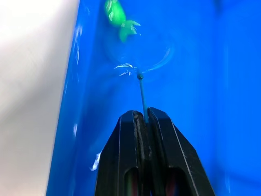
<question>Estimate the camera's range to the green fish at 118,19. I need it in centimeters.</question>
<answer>14.6</answer>
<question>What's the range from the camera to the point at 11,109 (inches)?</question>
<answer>5.0</answer>
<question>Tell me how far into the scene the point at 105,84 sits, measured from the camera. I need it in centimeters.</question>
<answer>14.0</answer>
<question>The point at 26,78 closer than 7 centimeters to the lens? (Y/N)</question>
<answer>N.</answer>
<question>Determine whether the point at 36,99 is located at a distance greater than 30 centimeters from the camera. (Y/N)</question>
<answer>N.</answer>
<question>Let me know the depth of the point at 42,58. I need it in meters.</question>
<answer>0.141</answer>
